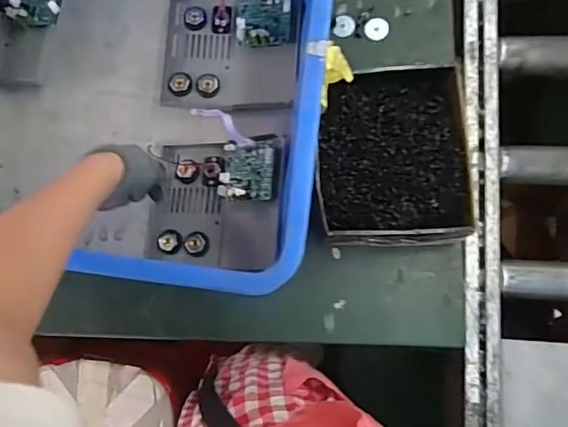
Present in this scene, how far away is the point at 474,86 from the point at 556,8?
0.430 meters

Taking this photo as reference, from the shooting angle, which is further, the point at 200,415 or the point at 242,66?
the point at 242,66

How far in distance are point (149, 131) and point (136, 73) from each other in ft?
0.285

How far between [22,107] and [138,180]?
252 mm

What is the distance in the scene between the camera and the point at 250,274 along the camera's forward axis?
460 mm

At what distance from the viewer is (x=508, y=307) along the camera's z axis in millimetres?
1317

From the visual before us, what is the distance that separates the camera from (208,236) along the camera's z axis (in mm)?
617

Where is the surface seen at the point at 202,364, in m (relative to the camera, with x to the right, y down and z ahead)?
(-0.139, 0.251, 0.831)

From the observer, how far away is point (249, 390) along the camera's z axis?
0.476 meters

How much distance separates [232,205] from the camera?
61.1 cm

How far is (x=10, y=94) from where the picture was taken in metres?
0.663

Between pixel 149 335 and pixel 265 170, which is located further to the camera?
pixel 149 335

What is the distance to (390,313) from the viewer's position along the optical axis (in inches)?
25.90

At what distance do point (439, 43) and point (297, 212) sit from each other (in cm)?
37.2

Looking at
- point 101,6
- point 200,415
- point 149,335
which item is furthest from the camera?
point 101,6

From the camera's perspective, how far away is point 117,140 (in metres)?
0.663

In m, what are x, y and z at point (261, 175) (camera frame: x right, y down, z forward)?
(-0.029, -0.041, 0.585)

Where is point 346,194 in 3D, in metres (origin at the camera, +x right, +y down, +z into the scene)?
(0.068, -0.020, 0.621)

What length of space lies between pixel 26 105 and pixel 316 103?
0.418m

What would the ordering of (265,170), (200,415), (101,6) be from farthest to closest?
(101,6), (265,170), (200,415)

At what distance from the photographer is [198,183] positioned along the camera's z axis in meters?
0.637

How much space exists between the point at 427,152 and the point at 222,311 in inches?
12.34
